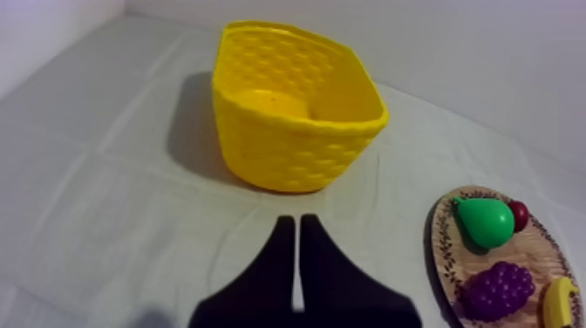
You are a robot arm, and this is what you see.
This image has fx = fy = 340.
depth check: the spot at pixel <549, 277> vs the spot at pixel <132, 26>, which is farther
the spot at pixel <132, 26>
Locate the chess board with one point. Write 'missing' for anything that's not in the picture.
missing
Distance of the board from the lens? Write 'missing' for anything that's not in the picture.
approx. 443 mm
The spot at pixel <75, 162> or the spot at pixel <409, 78>, which one's closer?
the spot at pixel <75, 162>
Say whether the banana is located less than 200 mm from the camera that shot this. (Y/N)
Write 'missing' for anything that's not in the picture.
N
